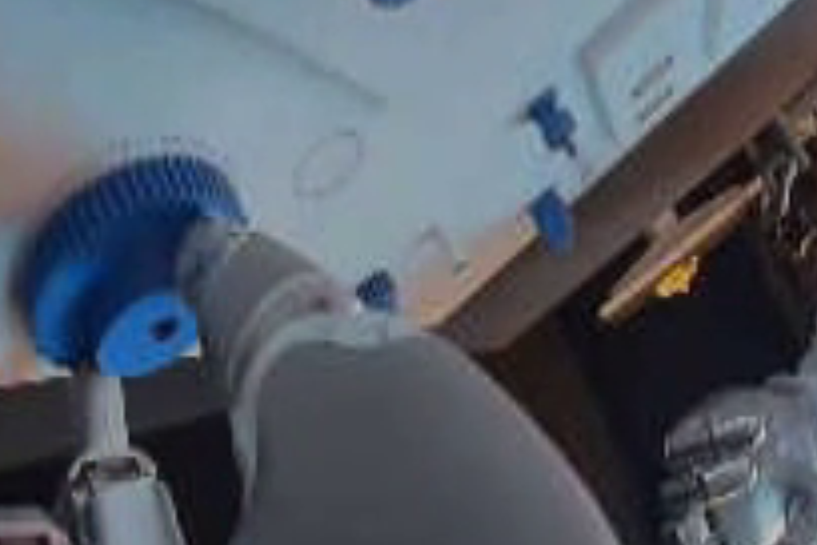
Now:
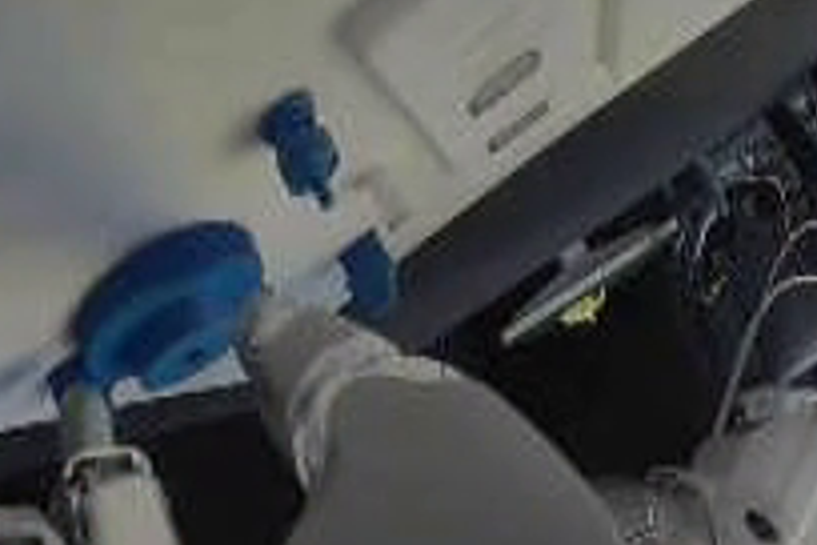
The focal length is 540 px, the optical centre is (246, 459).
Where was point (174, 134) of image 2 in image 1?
[497, 111]
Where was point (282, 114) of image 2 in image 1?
[543, 103]
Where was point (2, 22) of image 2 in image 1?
[472, 39]
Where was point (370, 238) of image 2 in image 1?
[553, 190]
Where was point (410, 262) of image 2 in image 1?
[578, 210]
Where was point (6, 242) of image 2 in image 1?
[400, 171]
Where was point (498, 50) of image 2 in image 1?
[654, 57]
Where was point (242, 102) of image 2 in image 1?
[529, 93]
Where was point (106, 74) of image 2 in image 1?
[490, 73]
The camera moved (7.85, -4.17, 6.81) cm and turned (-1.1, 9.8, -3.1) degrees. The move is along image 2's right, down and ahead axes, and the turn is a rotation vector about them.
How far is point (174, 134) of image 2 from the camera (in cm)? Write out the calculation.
Same point in image 1: (497, 111)
Lens distortion: too large to triangulate
Depth: about 10.4 cm
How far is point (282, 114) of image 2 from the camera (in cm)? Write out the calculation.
Same point in image 1: (543, 103)
Lens distortion: too large to triangulate
Depth: about 11.1 cm
